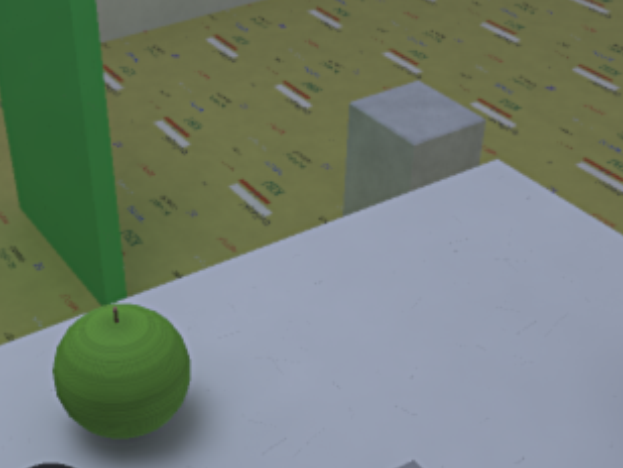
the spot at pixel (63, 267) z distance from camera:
212.7 centimetres
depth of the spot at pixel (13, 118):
211.4 centimetres
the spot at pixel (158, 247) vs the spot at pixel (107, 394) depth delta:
163.3 centimetres
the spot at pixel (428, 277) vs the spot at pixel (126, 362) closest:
the spot at pixel (126, 362)
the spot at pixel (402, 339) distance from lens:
69.5 centimetres
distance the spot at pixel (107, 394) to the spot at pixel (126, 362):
2.1 centimetres
